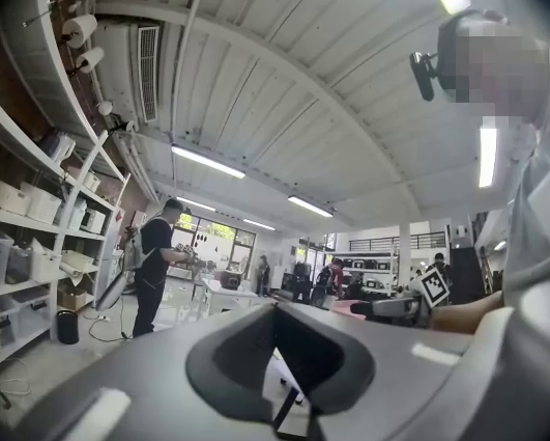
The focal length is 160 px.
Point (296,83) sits 129 centimetres from the camera.
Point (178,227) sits 473 centimetres from the camera.
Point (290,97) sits 146 centimetres from the camera.
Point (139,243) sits 109 centimetres from the camera.
